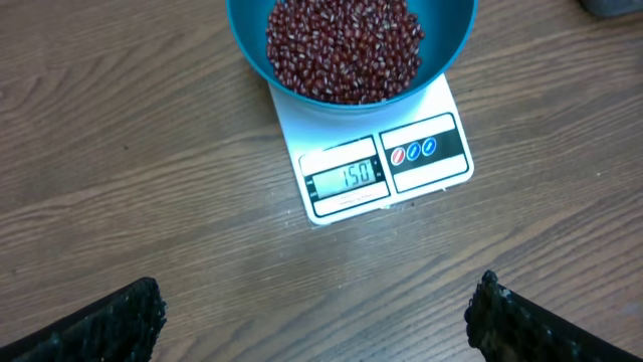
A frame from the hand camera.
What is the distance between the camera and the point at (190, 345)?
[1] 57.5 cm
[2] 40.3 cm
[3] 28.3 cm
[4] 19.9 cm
[3]

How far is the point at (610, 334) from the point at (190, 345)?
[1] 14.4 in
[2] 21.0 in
[1]

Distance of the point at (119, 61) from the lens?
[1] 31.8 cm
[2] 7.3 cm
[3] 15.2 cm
[1]

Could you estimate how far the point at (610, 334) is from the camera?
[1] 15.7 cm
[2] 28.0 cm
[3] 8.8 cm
[2]

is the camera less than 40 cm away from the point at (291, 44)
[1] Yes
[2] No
[1]

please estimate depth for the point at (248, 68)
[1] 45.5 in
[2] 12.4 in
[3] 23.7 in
[2]

